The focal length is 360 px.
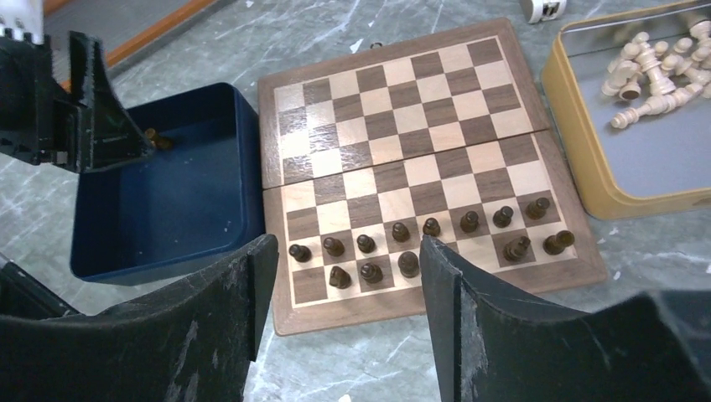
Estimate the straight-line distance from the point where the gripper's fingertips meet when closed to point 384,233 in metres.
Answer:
0.191

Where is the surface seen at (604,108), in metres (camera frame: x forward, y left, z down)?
(0.367, -0.246, -0.093)

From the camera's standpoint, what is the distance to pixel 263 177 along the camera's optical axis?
0.378 meters

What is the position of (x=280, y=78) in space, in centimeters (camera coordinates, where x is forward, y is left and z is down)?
(41.8, 9.4, -13.9)

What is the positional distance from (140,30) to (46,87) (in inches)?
13.02

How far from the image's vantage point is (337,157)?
0.371 m

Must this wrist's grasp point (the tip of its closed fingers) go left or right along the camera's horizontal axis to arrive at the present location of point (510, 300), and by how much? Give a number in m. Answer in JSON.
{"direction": "right", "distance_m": 0.038}

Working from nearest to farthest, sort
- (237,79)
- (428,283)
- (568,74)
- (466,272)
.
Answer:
1. (466,272)
2. (428,283)
3. (568,74)
4. (237,79)

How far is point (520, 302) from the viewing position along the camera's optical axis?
0.076 m

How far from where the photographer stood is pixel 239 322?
10.8 centimetres

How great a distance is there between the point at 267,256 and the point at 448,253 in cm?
6.9

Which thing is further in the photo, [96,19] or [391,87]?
[96,19]

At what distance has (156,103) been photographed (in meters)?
0.394

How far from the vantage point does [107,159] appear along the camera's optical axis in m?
0.302

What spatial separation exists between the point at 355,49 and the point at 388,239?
0.810 feet

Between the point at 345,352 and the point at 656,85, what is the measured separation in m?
0.388

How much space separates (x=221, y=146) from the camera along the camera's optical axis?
0.427 metres

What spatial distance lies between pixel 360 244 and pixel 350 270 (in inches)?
1.33

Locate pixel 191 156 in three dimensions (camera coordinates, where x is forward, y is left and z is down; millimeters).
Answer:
(431, 203, -51)

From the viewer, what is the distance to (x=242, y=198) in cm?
33.8

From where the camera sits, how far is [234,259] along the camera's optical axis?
0.372 feet

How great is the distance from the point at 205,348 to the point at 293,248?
9.68 inches

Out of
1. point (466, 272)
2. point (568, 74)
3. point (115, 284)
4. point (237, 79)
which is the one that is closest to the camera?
point (466, 272)

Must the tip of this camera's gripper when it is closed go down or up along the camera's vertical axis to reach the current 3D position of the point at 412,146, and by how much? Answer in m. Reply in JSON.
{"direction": "up", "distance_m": 0.071}

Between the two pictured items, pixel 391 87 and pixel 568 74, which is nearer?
pixel 568 74

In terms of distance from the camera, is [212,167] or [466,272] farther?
[212,167]

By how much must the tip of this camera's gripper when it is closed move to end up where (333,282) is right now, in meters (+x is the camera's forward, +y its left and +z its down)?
(0.163, 0.019, 0.053)
